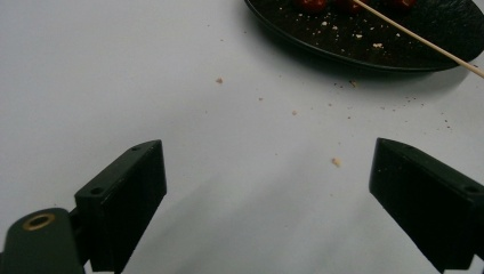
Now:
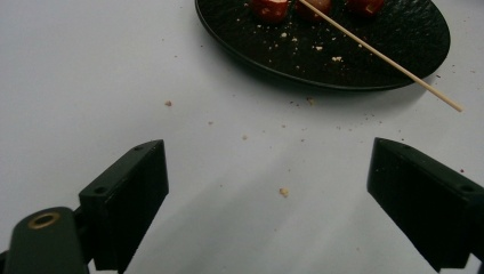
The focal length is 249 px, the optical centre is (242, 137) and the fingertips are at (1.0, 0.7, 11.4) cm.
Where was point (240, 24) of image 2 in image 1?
[282, 12]
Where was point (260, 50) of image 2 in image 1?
[304, 35]
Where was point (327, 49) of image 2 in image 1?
[366, 37]
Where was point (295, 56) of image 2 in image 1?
[337, 42]
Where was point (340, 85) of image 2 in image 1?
[387, 65]
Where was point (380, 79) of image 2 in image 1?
[424, 62]
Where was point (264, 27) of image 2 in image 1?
[305, 16]
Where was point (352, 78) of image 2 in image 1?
[395, 61]
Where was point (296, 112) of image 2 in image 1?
[340, 93]
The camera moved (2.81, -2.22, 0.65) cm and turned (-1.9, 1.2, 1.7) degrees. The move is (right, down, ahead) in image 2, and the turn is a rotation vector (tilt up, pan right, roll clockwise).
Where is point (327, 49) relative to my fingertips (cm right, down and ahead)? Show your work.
Match in image 1: (366, 37)
Lens distortion: small
Without the rotation = (366, 37) rotated by (1.9, -1.2, -1.7) degrees = (358, 25)
Disparity in x = 358 - 327 = 31 px
Pixels from centre = 358 - 242 = 116 px
Depth = (focal length * move right - pixels from centre * move ahead) / disparity = (249 * 2.81 - 116 * 0.65) / 31 = (699.69 - 75.4) / 31 = 624.29 / 31 = 20.1 cm
Right of the camera = (x - centre x) * depth / focal length = (327 - 242) * 20.1 / 249 = 6.9 cm
Down from the camera = (y - centre y) * depth / focal length = (49 - 137) * 20.1 / 249 = -7.1 cm
From the fingertips = (right, down, depth) - fingertips = (6.9, -7.1, 20.1) - (1.0, 0.7, 11.4) = (5.9, -7.8, 8.7) cm
Would closing now pinch that exact spot? no
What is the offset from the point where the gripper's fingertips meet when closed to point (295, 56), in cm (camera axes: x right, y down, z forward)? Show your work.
Match in image 1: (337, 42)
Lens distortion: small
Without the rotation = (337, 42) rotated by (1.9, -1.2, -1.7) degrees = (329, 30)
Disparity in x = 329 - 295 = 34 px
Pixels from centre = 329 - 242 = 87 px
Depth = (focal length * move right - pixels from centre * move ahead) / disparity = (249 * 2.81 - 87 * 0.65) / 34 = (699.69 - 56.55) / 34 = 643.14 / 34 = 18.9 cm
Right of the camera = (x - centre x) * depth / focal length = (295 - 242) * 18.9 / 249 = 4.0 cm
Down from the camera = (y - centre y) * depth / focal length = (56 - 137) * 18.9 / 249 = -6.1 cm
From the fingertips = (right, down, depth) - fingertips = (4.0, -6.1, 18.9) - (1.0, 0.7, 11.4) = (3.0, -6.8, 7.5) cm
Would closing now pinch that exact spot? no
